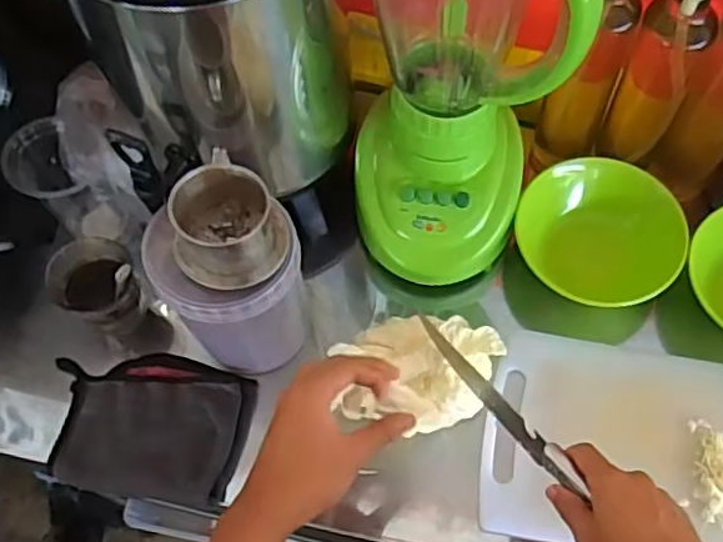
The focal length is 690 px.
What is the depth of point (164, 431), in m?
0.640
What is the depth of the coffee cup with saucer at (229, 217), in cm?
55.5
